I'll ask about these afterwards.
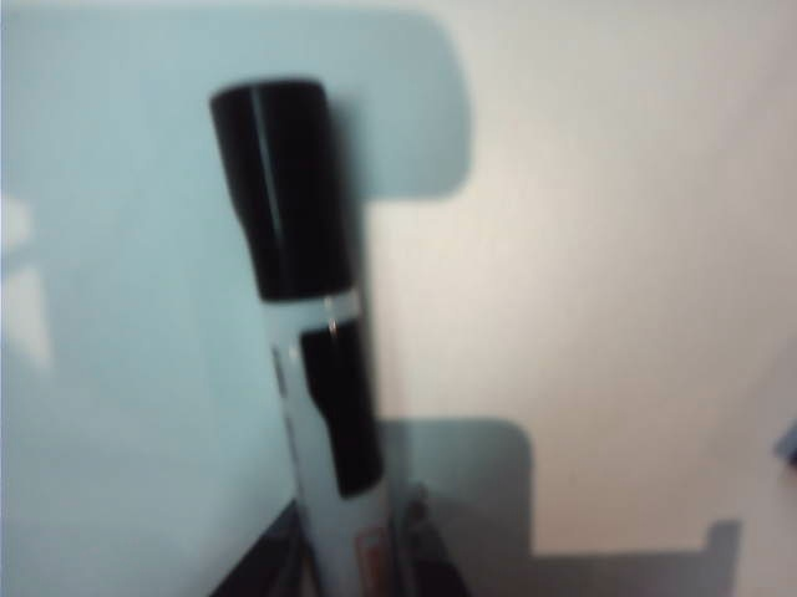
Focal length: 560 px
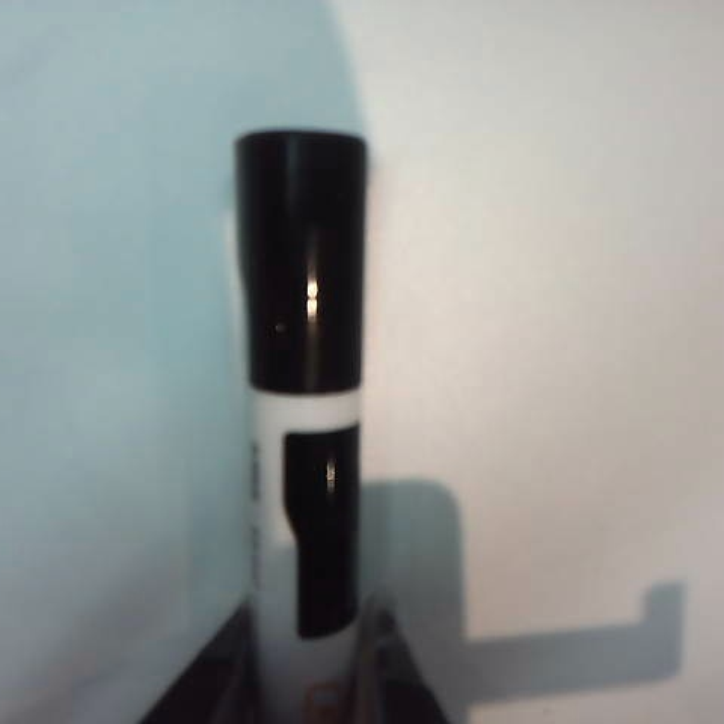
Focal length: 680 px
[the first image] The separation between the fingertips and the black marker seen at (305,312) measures 0.04 m.
